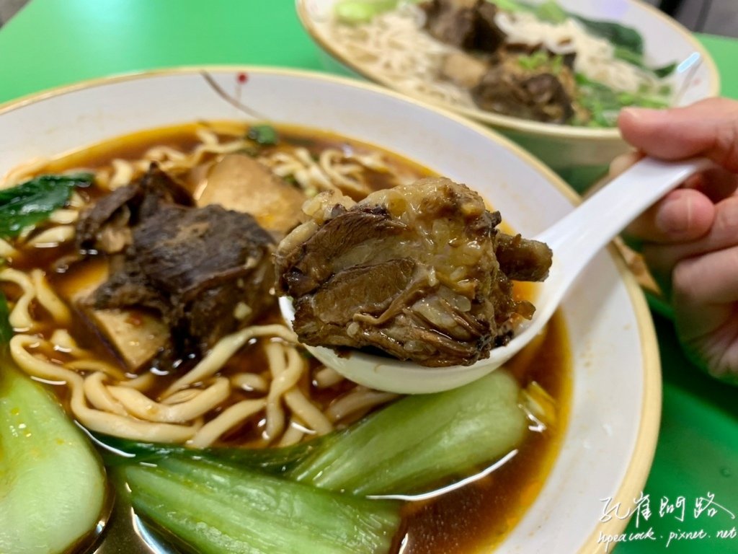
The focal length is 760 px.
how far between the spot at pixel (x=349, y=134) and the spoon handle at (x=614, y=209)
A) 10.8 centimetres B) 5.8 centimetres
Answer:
A
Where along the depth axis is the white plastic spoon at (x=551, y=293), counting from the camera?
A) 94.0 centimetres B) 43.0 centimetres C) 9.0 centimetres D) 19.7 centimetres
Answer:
D
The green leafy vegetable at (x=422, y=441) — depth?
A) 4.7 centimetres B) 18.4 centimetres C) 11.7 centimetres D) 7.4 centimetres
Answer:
B
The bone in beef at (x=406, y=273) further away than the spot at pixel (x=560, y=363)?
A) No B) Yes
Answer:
A
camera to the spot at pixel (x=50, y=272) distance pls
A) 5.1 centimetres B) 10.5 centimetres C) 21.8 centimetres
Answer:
C
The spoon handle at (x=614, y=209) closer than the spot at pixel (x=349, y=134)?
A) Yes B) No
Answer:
A
